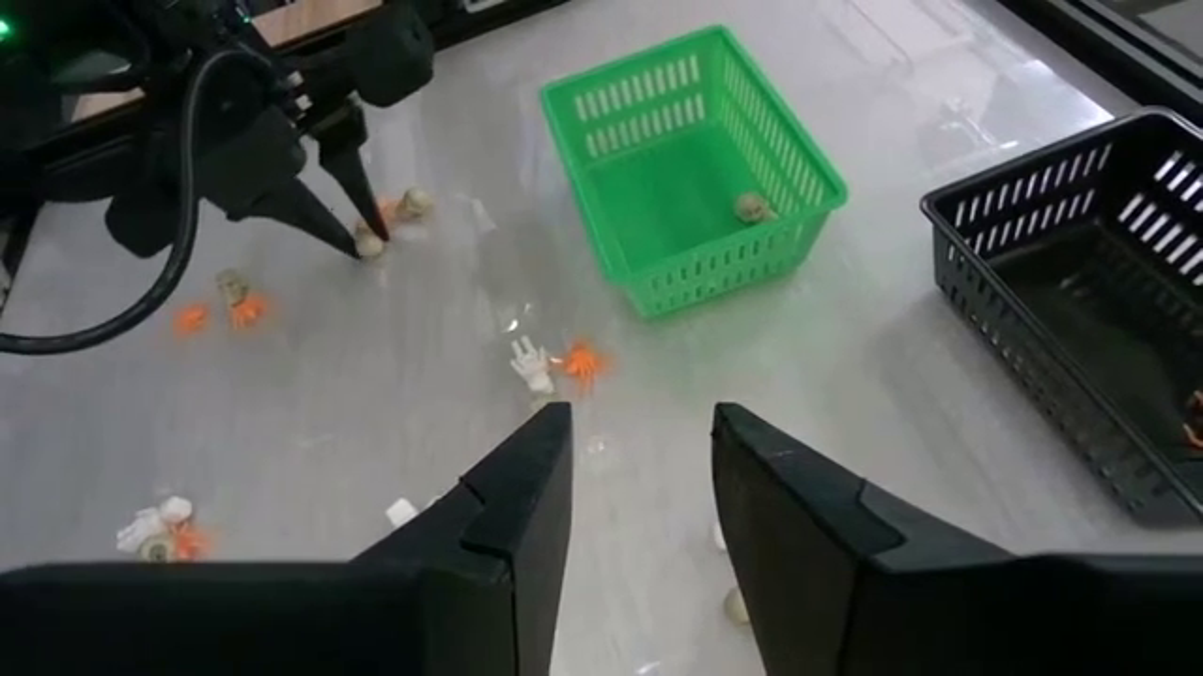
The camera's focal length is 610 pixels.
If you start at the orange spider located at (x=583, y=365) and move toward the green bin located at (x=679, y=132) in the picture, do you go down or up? up
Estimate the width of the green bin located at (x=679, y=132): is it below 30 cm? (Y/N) Y
